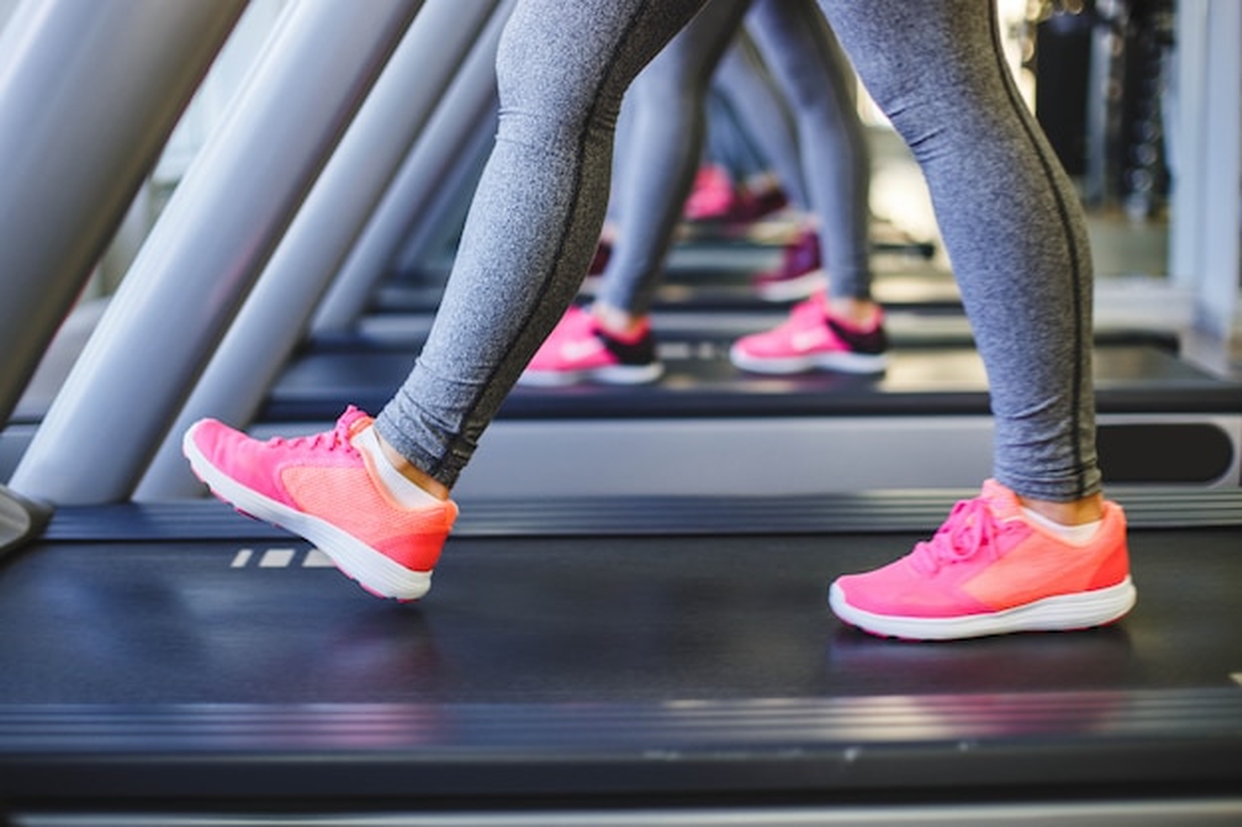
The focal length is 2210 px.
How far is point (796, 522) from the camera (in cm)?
234.4
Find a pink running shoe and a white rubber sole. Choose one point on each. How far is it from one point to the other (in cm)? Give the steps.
Pink running shoe: pixel (993, 576), depth ≈ 191.1 cm
White rubber sole: pixel (998, 621), depth ≈ 193.2 cm
Gap across the image ≈ 4.2 cm
Depth gap = 193.2 - 191.1 = 2.1 cm
Distance = √(gap across the image² + depth gap²) = √(4.2² + 2.1²) = 4.7 cm
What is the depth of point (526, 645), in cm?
194.7
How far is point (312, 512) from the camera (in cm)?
196.0
